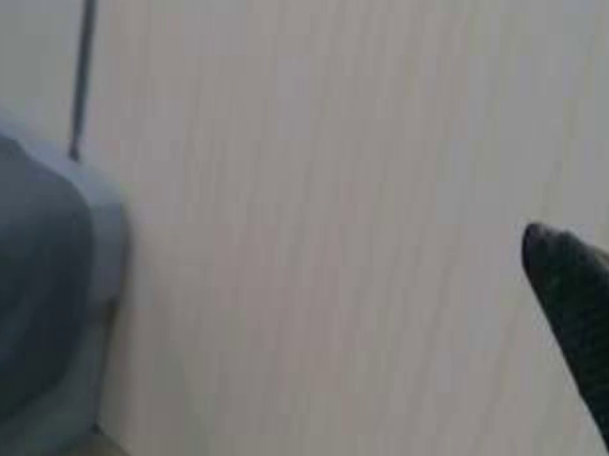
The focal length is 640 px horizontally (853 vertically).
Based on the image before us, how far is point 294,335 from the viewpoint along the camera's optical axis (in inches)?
30.82

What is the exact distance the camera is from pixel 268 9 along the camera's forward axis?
0.732 meters

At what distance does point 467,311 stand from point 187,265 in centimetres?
35.0

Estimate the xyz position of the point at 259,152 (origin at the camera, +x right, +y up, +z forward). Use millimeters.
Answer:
(-56, 66, 766)

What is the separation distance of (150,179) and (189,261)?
0.098 meters

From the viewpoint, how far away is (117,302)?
0.908 metres

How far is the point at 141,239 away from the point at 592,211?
53.5 cm

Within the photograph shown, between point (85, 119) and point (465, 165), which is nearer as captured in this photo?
point (465, 165)

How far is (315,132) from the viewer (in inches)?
28.75

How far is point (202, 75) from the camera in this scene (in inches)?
30.97

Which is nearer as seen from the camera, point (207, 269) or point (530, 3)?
point (530, 3)

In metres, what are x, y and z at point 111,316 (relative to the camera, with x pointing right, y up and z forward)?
(-0.284, -0.099, 0.919)

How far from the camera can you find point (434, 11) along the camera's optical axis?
65.4 cm

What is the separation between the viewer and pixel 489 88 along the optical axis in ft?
2.110

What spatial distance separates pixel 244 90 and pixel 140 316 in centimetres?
30.0

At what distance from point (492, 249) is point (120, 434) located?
576 mm

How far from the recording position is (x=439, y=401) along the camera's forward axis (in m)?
0.713

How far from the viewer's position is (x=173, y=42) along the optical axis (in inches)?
31.40

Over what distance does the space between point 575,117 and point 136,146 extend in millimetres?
515

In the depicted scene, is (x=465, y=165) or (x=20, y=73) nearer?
(x=465, y=165)

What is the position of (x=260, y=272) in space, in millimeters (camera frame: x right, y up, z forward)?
(-56, -41, 792)
